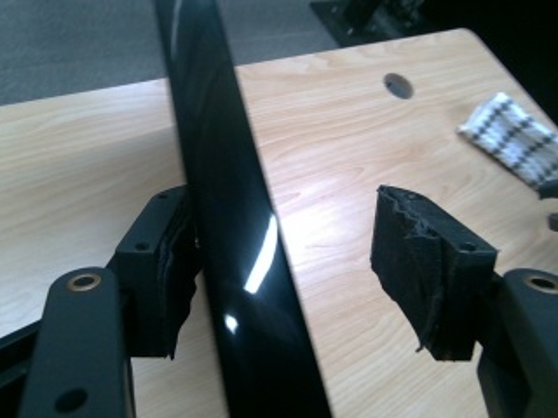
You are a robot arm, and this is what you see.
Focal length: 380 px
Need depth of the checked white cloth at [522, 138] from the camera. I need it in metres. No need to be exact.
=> Depth: 0.54 m.
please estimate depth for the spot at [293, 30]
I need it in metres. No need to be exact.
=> 1.59 m.
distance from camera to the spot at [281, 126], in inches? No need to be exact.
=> The depth is 18 in.
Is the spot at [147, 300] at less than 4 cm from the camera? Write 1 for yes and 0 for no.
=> 0
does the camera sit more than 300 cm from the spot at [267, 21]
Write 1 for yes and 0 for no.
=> 0
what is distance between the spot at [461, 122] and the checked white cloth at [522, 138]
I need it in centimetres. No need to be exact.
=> Estimated: 8 cm.
